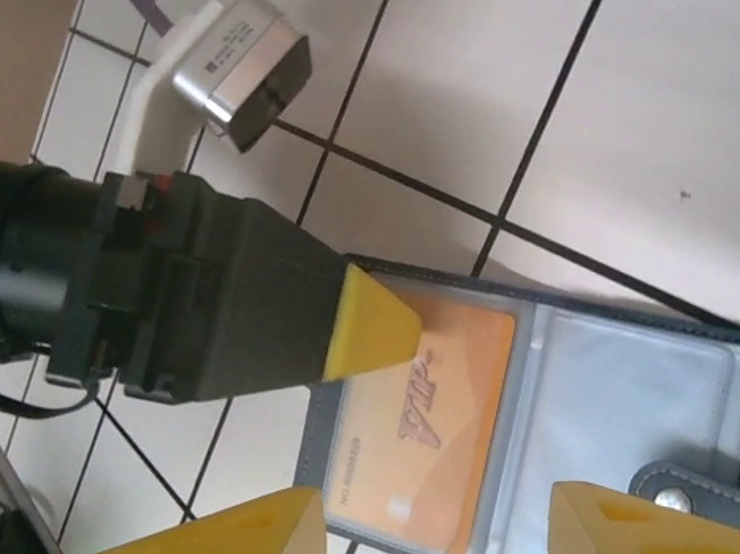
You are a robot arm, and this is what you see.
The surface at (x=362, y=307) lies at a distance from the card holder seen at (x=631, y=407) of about 3 inches.
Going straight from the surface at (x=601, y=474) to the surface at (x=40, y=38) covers 21 inches.
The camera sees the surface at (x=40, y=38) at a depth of 20 inches.
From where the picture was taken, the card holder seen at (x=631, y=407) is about 7 inches away.
